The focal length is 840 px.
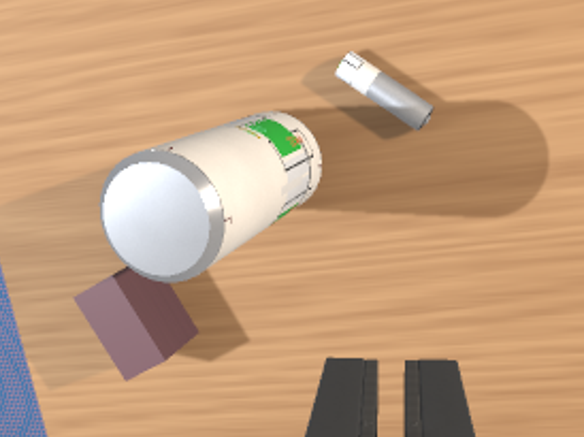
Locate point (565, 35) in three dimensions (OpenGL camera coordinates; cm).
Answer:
(12.9, 8.6, -38.7)

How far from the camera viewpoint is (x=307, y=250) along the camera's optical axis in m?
0.457

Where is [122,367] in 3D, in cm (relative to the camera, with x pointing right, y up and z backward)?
(-9.2, -8.2, -46.4)

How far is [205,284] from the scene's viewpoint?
0.483m

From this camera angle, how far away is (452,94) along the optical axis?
41.1cm

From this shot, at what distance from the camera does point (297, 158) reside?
40.4 centimetres

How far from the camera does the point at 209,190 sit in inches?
12.61

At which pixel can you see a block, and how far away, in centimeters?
[137, 320], 45.3 centimeters

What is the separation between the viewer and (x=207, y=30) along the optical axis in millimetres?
446

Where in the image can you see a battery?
(384, 90)

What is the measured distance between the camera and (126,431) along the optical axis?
0.527 metres

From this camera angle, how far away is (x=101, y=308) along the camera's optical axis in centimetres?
45.9

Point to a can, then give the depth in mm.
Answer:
[207, 192], 320 mm
